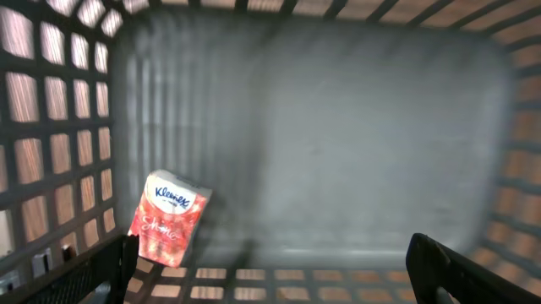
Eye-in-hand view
Input: Turn this picture through a full turn: is the small red packet at pixel (x=173, y=202) then on the right or left of it? Answer in JSON.
Output: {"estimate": "left"}
Input: Which half of a mirrored copy of this photo contains the small red packet at pixel (x=173, y=202), right or left? Answer in JSON.
Output: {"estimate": "right"}
